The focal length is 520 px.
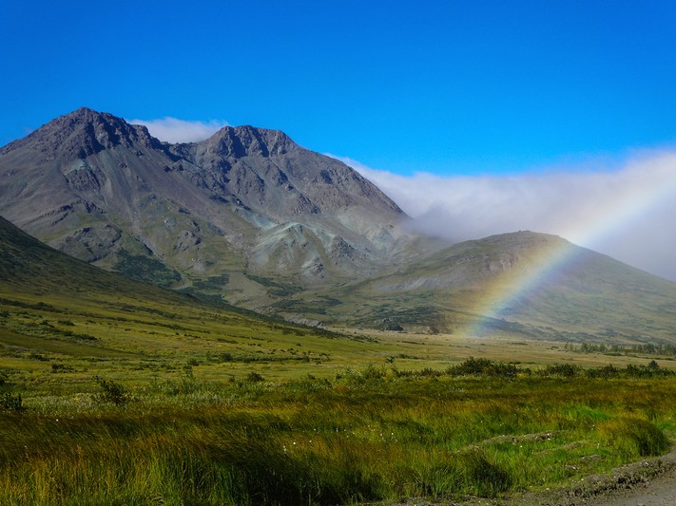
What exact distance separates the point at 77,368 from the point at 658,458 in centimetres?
5582

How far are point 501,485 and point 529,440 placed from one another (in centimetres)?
504

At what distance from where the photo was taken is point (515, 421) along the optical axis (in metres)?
17.7

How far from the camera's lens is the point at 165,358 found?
263 feet

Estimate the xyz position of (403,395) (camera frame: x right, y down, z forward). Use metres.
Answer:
(3.47, 7.55, 27.32)

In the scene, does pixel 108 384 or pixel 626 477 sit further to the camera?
pixel 108 384

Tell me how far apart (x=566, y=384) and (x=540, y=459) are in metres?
30.4

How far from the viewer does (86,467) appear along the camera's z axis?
8404 millimetres

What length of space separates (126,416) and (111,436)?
2600 millimetres

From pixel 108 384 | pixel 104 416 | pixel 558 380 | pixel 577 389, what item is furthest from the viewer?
pixel 558 380

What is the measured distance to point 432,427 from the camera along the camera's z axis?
15.8m

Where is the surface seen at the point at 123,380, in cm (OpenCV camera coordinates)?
(-1766, 1050, 4266)

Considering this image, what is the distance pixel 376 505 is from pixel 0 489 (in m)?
5.81

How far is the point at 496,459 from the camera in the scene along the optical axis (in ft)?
39.3

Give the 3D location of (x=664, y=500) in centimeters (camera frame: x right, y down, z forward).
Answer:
(604, 460, 954)

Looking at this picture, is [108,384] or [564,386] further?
[564,386]

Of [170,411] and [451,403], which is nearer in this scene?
[170,411]

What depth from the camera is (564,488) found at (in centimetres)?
1030

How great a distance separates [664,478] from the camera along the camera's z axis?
445 inches

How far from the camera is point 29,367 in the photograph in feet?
172

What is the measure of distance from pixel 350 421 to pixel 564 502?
7.95 metres

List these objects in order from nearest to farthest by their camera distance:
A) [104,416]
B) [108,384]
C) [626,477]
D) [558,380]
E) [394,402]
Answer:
[626,477] → [104,416] → [394,402] → [108,384] → [558,380]

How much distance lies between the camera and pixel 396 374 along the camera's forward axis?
49088 mm
